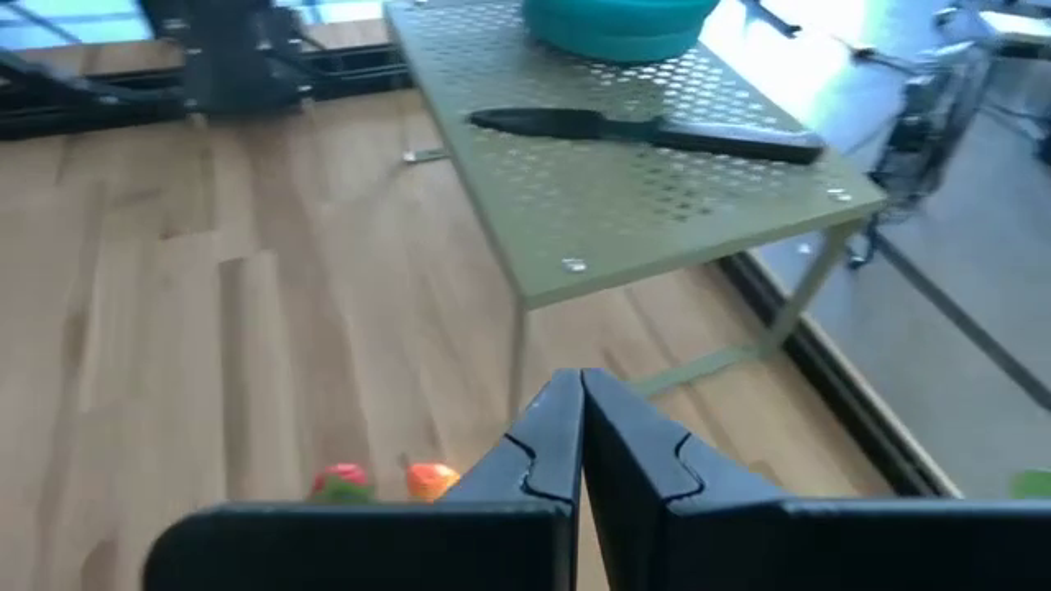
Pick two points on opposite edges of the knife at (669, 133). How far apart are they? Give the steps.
Actual size ≈ 21.5 cm
Edges: (472, 113), (823, 149)
Size in the image = √((823 - 472)² + (149 - 113)²) = 353 px
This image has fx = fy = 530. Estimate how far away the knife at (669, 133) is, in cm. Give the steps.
Depth = focal length · actual size / size in the image = 530 · 21.5 / 353 = 32.3 cm
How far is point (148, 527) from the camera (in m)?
0.303
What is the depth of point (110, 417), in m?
0.343
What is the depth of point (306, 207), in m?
0.483
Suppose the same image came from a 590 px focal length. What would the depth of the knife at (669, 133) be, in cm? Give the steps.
Depth = focal length · actual size / size in the image = 590 · 21.5 / 353 = 35.9 cm
